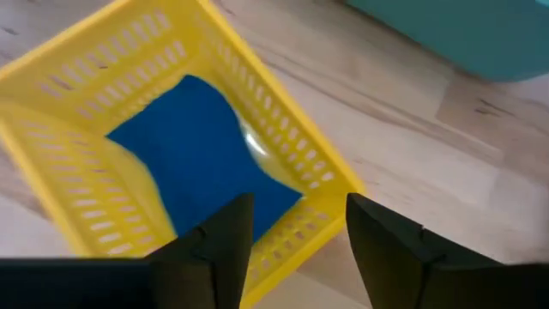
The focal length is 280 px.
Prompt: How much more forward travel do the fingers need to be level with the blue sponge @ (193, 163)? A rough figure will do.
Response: around 0.06 m

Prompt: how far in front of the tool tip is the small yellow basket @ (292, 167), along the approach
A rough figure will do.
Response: around 0.06 m

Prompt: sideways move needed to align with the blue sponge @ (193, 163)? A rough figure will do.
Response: left: 0.06 m

